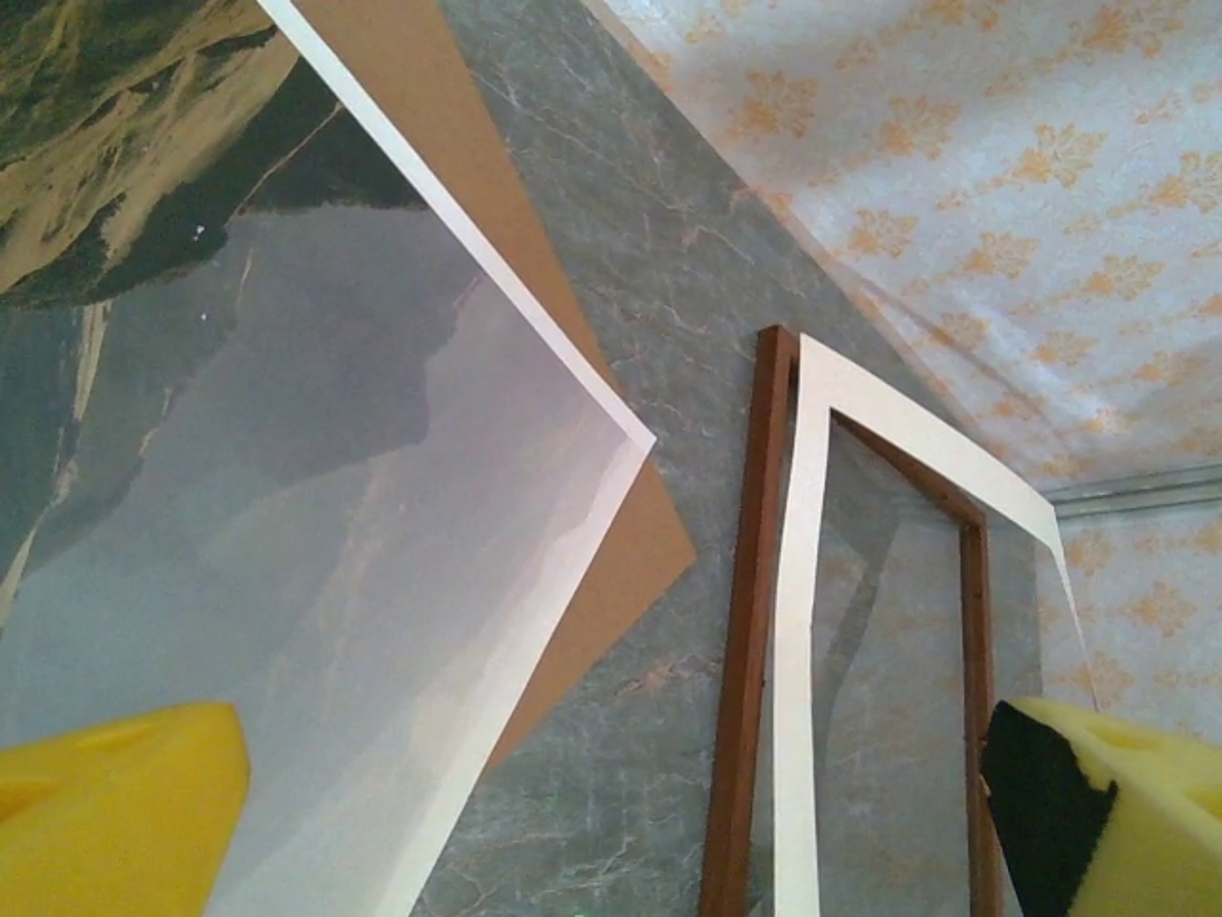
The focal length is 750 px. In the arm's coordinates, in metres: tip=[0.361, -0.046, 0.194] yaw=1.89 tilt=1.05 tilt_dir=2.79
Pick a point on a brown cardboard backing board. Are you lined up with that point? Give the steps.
Brown cardboard backing board: pixel (396, 46)
Going straight down, the gripper lands at: (158, 711)
Error right in the image ≈ 0.051 m
Error up in the image ≈ 0.271 m
Image right, in the arm's axes = (cos(yaw), sin(yaw)) = (cos(1.89), sin(1.89)) = (-0.314, 0.949)
Image up, in the arm's axes = (-sin(yaw), cos(yaw)) = (-0.949, -0.314)
Move = error right × image right + error up × image up = 0.051 × (-0.314, 0.949) + 0.271 × (-0.949, -0.314) = (-0.273, -0.037) m
Goal = tip + move = (0.361, -0.046) + (-0.273, -0.037) = (0.088, -0.083) m
Length of the move = √((-0.273)² + (-0.037)²) = 0.275 m
Lined up (within 0.02 m)? 0.275 ≥ 0.02, so no
